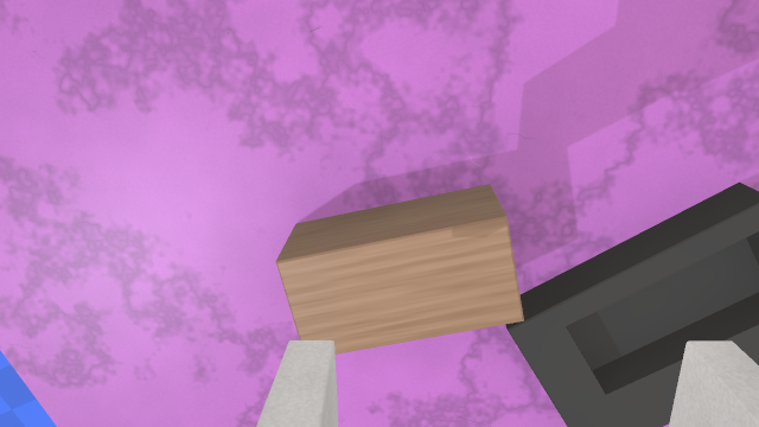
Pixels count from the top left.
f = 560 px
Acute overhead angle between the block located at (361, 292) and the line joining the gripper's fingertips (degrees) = 12
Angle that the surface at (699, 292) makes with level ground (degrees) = 0
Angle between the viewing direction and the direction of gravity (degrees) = 19
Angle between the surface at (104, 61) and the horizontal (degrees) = 0
